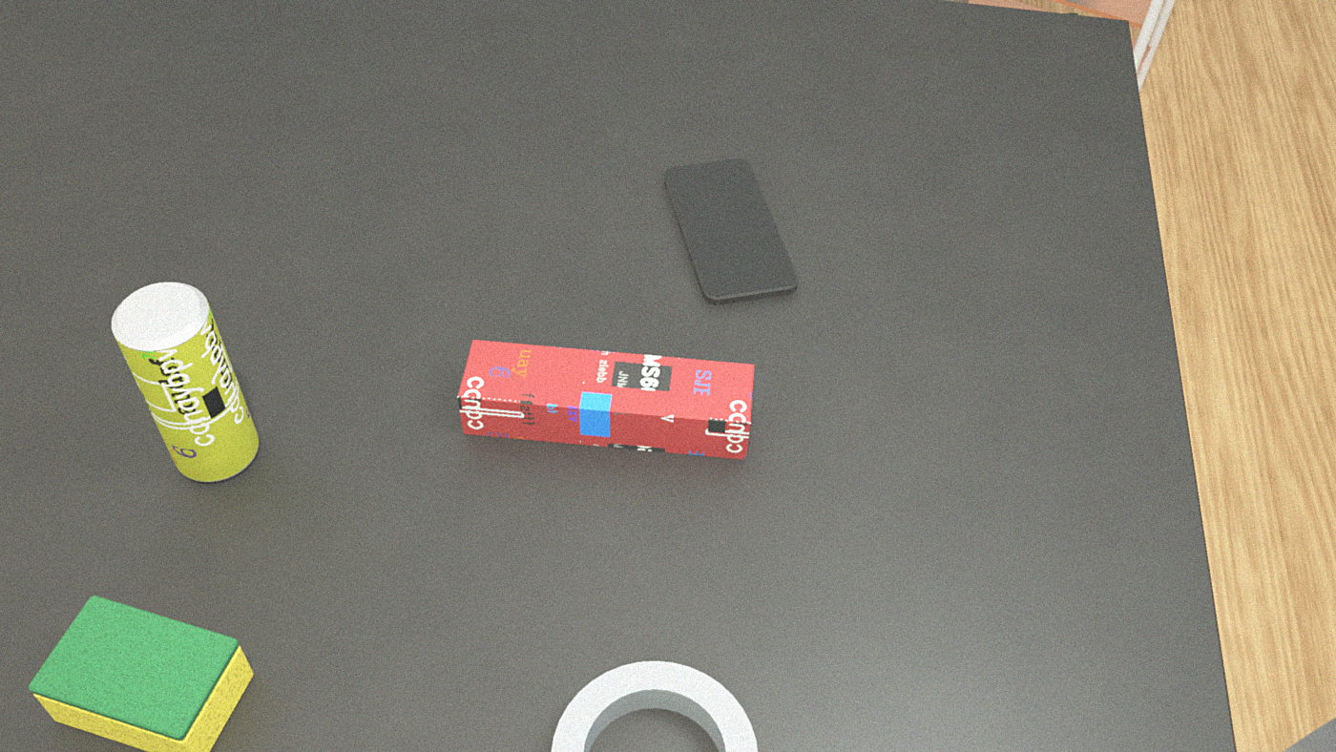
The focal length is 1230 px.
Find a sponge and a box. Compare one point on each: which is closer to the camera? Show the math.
Sponge: at (142, 678), depth ~ 65.4 cm
Box: at (607, 399), depth ~ 78.7 cm
Comparison: 65.4 < 78.7
Closer to the camera: sponge
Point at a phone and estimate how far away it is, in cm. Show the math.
Position in the image: (729, 232)
Edges: (685, 245), (771, 216)
Apparent size = sqrt((771 - 685)**2 + (245 - 216)**2) = 91 px
Real size ~ 7.3 cm
Depth = focal length * real size / apparent size = 1230 * 7.3 / 91 = 98.7 cm
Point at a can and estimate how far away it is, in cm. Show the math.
Position in the image: (186, 380)
Edges: (146, 401), (229, 362)
Apparent size = sqrt((229 - 146)**2 + (401 - 362)**2) = 92 px
Real size ~ 5.1 cm
Depth = focal length * real size / apparent size = 1230 * 5.1 / 92 = 68.2 cm
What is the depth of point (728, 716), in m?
0.67
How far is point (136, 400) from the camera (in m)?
0.83
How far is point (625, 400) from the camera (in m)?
0.79
